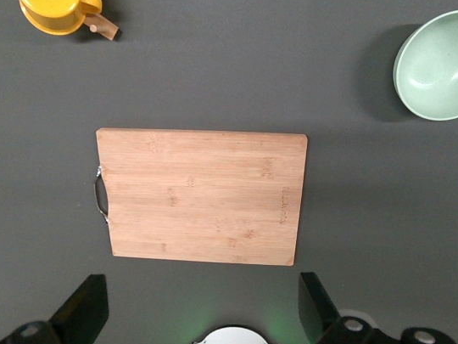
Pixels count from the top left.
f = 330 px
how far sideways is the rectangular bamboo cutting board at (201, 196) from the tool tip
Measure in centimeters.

My estimate is 2.9cm left.

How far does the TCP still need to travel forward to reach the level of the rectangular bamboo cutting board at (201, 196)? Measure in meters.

Estimated 0.384m.

